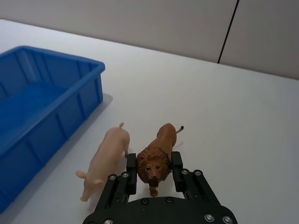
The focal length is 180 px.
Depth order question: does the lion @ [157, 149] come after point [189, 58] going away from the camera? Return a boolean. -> False
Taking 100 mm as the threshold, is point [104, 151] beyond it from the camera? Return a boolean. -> True
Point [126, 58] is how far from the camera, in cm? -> Along the camera's viewing axis, point [126, 58] is 47.1 cm out.
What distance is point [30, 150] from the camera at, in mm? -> The camera is separated from point [30, 150] by 204 mm.
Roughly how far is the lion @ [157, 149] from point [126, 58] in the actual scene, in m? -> Going straight from the lion @ [157, 149] to point [126, 58] covers 0.355 m.
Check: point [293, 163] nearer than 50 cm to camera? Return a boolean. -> True
